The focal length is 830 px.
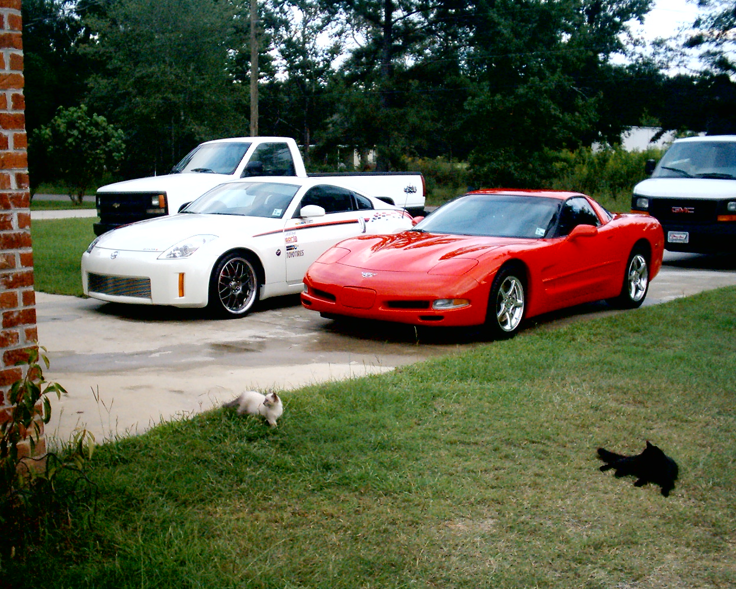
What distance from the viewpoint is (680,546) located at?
343cm

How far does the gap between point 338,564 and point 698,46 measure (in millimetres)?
47370

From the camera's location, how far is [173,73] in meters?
37.2

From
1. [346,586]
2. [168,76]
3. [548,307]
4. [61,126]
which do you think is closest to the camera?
[346,586]

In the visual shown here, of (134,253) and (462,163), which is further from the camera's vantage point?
(462,163)

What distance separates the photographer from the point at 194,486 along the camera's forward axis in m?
3.88

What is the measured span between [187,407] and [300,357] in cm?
170

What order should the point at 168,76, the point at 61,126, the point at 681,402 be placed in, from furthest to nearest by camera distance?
the point at 168,76 → the point at 61,126 → the point at 681,402

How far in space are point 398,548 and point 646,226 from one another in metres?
7.24

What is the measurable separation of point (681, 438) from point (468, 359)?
6.66 ft

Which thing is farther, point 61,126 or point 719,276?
point 61,126

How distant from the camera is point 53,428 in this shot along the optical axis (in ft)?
15.6

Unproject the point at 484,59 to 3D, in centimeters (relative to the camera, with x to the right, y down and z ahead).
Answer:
(597, -1209, 4256)

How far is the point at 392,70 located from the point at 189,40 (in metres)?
10.9

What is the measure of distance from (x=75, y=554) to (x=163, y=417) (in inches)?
67.6

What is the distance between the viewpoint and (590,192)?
2896 centimetres

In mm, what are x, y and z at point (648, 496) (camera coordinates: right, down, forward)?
(1339, 963, 3945)

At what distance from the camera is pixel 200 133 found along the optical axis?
124 feet

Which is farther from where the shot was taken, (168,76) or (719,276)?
(168,76)

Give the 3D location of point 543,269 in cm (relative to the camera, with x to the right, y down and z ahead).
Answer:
(168, -24, 791)

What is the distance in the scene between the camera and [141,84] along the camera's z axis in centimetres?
3867

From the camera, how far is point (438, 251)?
774 centimetres

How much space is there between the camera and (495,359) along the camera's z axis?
6.44 m
